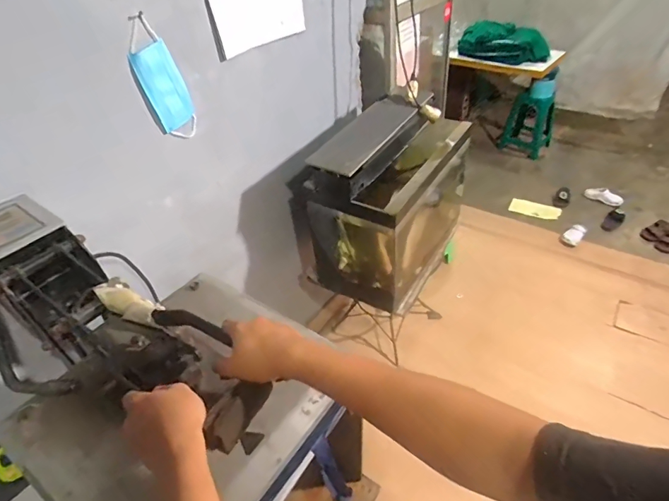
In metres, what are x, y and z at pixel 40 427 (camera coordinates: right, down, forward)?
(-0.404, 0.246, 0.604)

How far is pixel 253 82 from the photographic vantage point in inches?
44.67

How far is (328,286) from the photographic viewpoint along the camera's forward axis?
1.478 meters

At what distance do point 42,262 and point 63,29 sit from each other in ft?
1.390

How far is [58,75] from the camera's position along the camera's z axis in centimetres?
79.3

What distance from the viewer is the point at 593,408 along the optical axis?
1635 mm

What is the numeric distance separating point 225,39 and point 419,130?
2.079ft

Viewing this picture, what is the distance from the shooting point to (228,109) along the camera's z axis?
43.20 inches

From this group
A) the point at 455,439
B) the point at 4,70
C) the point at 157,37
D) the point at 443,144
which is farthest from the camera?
the point at 443,144

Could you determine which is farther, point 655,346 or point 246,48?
point 655,346

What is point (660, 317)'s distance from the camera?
78.67 inches

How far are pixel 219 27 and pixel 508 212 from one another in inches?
89.66

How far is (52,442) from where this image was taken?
582 millimetres

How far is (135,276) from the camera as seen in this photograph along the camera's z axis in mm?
948

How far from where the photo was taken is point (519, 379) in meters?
1.752

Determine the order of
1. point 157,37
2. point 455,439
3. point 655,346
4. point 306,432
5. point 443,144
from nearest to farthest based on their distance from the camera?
point 455,439 < point 306,432 < point 157,37 < point 443,144 < point 655,346

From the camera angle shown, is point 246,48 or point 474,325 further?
point 474,325

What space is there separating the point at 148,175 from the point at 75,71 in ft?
0.792

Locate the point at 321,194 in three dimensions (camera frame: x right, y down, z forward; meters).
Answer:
(-0.033, -0.167, 1.218)

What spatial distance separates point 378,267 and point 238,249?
0.432 metres

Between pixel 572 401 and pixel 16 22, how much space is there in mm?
2085

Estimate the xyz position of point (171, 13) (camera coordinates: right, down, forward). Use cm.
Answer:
(-34.5, -50.7, 90.7)

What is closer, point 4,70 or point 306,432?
point 306,432
